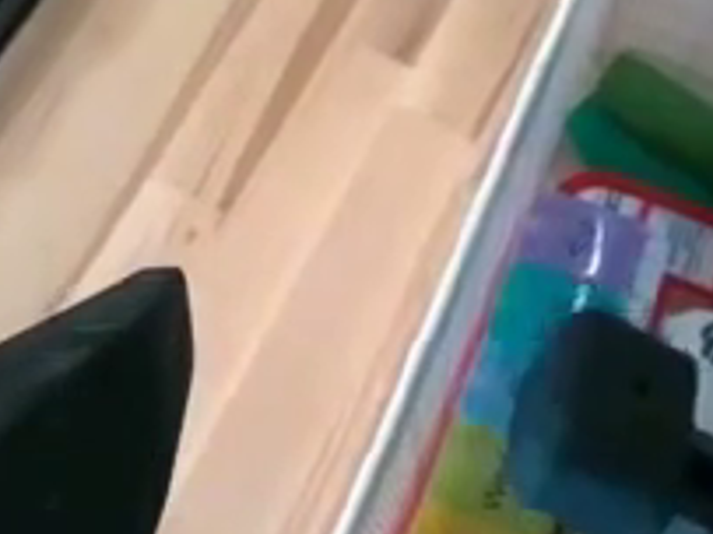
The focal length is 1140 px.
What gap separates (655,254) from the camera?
44.1 centimetres

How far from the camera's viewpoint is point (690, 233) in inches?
18.19

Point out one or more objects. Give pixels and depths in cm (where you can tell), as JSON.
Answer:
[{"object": "green roll", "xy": [690, 138], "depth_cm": 50.6}, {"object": "rainbow pill organiser", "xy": [514, 374]}]

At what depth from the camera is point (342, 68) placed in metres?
0.58

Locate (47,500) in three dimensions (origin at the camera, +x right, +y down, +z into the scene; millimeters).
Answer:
(-21, 15, 81)

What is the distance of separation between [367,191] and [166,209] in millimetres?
96

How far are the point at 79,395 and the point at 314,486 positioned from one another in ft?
1.46

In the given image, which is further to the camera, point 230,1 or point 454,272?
point 230,1

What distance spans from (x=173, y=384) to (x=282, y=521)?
42.3 cm

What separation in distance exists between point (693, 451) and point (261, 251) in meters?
0.30

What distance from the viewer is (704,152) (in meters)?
0.50

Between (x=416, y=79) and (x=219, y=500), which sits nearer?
(x=219, y=500)

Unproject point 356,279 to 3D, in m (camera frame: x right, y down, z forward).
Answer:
(0.001, 0.005, 0.547)

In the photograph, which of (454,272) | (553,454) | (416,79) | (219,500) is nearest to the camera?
(553,454)

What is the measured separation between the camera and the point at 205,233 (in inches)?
21.79

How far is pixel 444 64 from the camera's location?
0.58 metres

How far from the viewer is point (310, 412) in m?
0.53

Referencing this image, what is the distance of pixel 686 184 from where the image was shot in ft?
1.68
